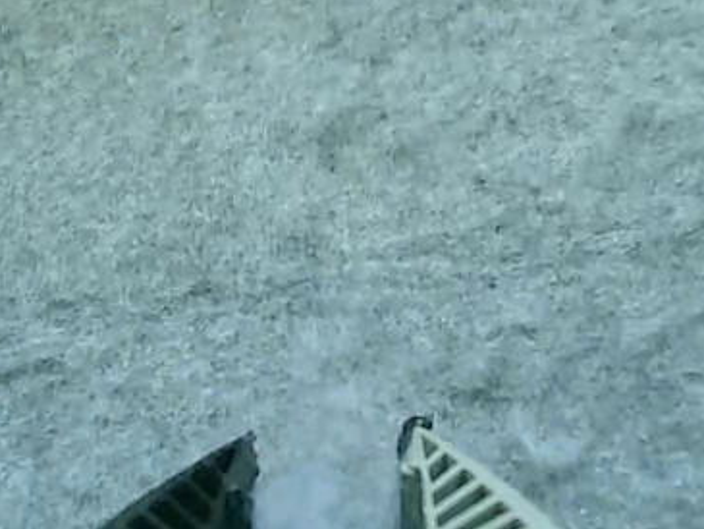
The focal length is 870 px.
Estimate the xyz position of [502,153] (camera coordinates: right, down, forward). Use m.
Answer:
(0.030, -0.022, 0.178)

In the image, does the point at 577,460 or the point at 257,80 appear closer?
the point at 577,460

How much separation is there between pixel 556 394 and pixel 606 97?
61 mm

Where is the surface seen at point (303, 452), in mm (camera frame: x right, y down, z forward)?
(-9, 35, 161)

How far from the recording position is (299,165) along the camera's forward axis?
0.611 feet

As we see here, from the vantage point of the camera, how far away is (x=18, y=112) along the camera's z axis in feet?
0.684

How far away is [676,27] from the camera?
0.181m

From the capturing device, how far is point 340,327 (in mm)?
170

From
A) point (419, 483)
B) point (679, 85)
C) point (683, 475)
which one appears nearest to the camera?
point (419, 483)

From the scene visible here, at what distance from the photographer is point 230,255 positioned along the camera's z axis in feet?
0.593

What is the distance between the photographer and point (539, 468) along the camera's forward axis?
0.152 meters

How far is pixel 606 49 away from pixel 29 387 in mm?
137

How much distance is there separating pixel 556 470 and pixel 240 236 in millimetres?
78

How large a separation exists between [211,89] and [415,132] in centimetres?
4.9

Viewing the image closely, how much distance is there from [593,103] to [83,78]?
4.56 inches

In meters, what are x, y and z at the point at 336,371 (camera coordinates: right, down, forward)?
(-0.003, 0.021, 0.166)

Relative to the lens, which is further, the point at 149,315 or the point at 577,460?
the point at 149,315

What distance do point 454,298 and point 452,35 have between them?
0.196ft

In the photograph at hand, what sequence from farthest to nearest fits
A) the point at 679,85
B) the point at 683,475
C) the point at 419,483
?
1. the point at 679,85
2. the point at 683,475
3. the point at 419,483

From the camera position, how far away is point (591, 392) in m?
0.155

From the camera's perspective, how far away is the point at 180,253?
0.602ft

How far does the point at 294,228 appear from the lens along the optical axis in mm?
180

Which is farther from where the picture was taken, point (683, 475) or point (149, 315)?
point (149, 315)
